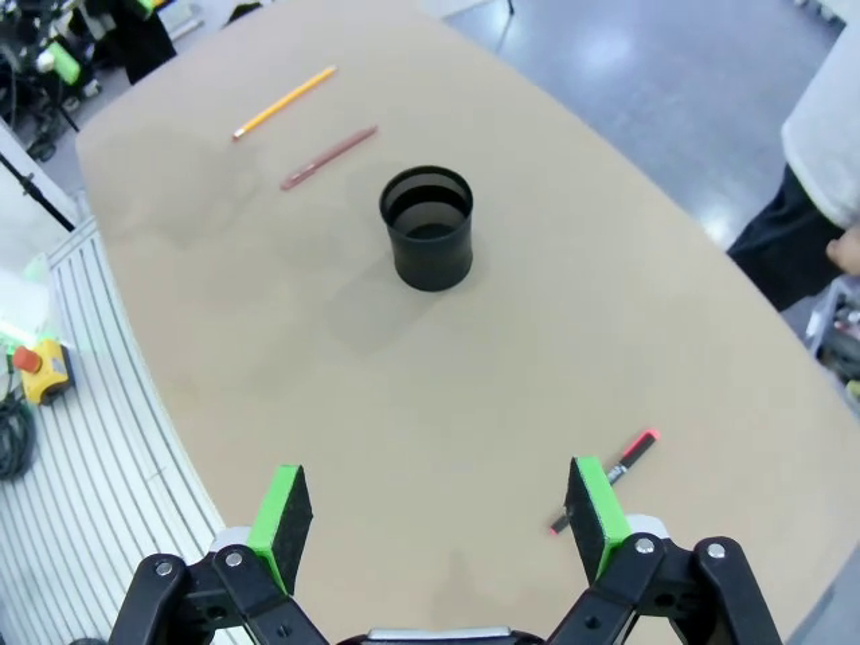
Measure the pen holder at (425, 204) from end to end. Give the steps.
Real size: about 12.3 cm
Edges: (426, 165), (426, 290)
Apparent size = 290 - 165 = 125 px
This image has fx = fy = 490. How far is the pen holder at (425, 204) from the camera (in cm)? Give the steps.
Distance = focal length * real size / apparent size = 490 * 12.3 / 125 = 48.2 cm
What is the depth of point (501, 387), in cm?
45.5
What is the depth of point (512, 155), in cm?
55.2
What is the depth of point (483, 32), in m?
2.021
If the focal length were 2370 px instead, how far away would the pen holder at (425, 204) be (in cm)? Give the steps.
Distance = focal length * real size / apparent size = 2370 * 12.3 / 125 = 233.2 cm
